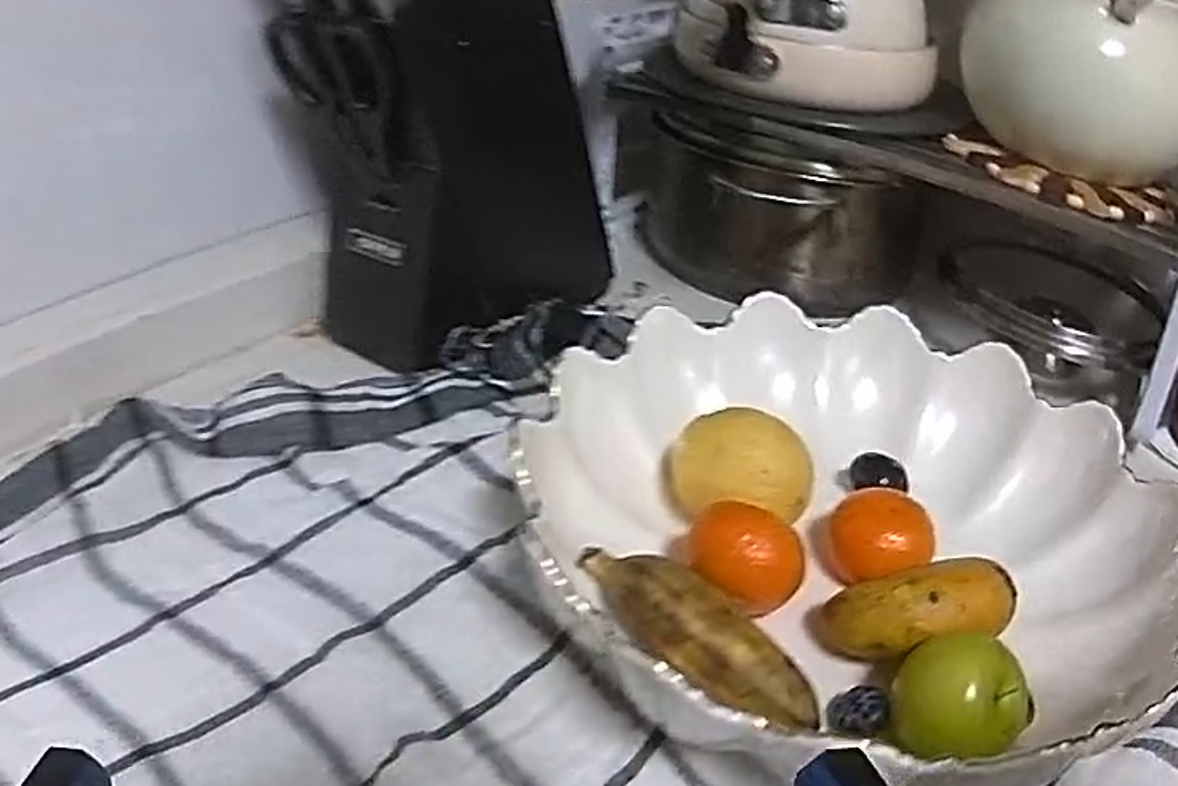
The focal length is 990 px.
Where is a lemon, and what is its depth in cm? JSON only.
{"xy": [734, 451], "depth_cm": 38.9}
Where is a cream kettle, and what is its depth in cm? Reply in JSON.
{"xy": [1082, 68], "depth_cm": 43.0}
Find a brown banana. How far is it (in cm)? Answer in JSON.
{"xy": [965, 595], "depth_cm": 32.2}
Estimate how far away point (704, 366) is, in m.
0.46
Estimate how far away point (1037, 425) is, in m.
0.41
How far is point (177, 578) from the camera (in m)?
0.41
